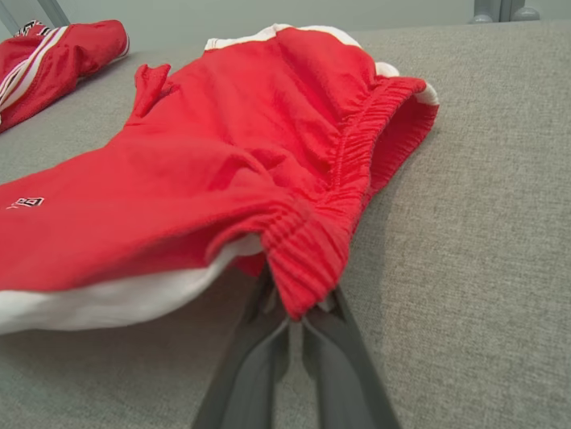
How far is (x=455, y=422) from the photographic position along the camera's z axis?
0.128 metres

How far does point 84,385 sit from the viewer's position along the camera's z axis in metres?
0.180

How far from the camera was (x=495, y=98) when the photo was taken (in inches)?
9.12

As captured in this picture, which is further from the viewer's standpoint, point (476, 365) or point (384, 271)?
point (384, 271)

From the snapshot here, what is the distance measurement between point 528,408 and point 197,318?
0.135 meters

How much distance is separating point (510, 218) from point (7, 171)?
0.389 m

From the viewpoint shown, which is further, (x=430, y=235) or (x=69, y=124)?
(x=69, y=124)

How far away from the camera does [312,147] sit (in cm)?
15.8

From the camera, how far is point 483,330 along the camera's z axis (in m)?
0.144

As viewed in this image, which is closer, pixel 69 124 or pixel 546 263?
pixel 546 263

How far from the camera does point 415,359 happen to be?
144 mm

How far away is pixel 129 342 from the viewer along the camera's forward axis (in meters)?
0.188

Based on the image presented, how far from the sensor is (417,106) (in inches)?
8.13

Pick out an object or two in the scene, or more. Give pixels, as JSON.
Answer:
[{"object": "garment", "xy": [218, 184]}]

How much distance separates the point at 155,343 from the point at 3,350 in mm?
100

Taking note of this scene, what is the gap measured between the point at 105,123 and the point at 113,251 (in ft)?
0.915

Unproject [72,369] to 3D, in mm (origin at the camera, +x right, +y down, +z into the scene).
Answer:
(-104, 76, 189)

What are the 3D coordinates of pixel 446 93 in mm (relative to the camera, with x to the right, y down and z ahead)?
(99, -74, 246)
